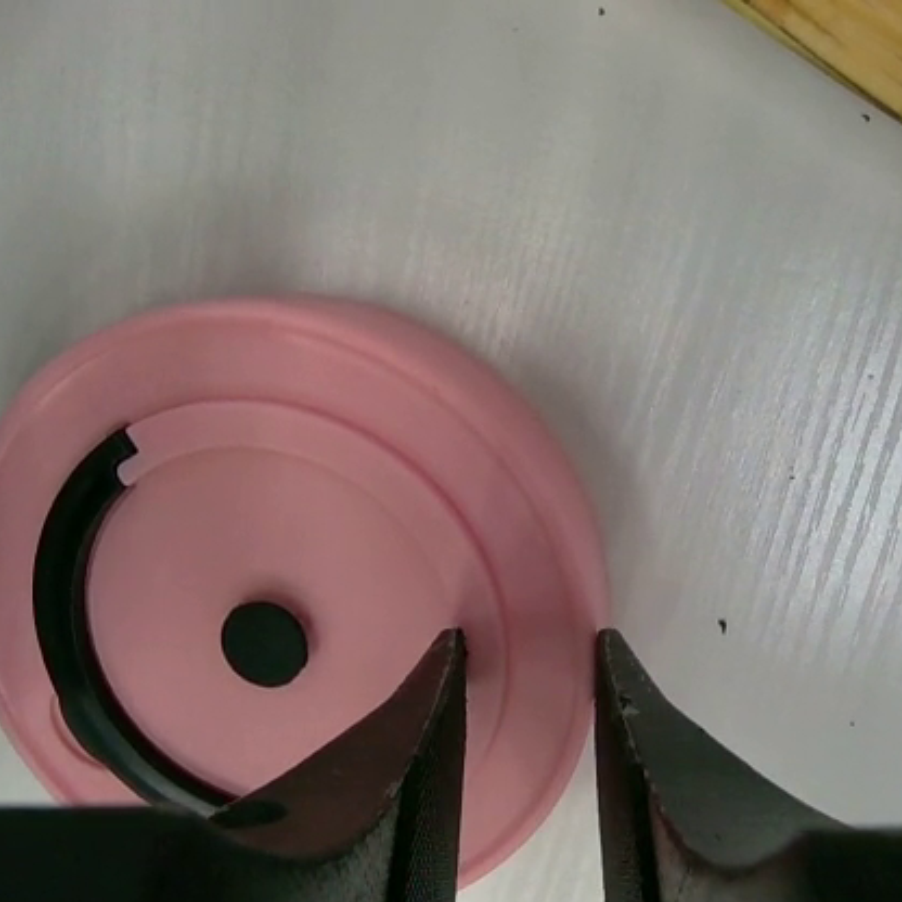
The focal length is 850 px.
Determine whether the pink lid at (332, 471) is within 10 centimetres of the end-effector fingertips.
a: Yes
b: No
Answer: a
